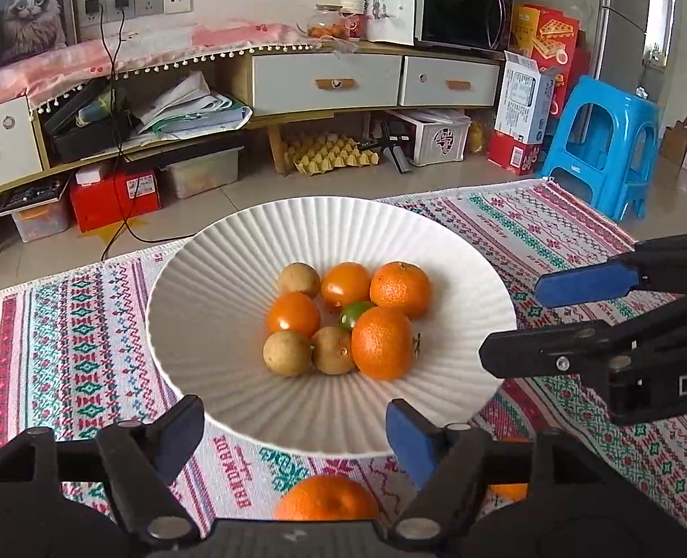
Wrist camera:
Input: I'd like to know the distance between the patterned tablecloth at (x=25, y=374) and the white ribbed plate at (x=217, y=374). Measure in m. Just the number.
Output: 0.145
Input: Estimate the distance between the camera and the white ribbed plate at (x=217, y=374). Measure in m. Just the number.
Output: 0.199
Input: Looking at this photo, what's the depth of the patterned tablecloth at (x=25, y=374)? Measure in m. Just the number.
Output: 0.212
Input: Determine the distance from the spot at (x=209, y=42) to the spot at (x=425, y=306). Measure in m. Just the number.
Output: 0.936
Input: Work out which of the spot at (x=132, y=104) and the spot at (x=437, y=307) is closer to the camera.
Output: spot at (x=437, y=307)
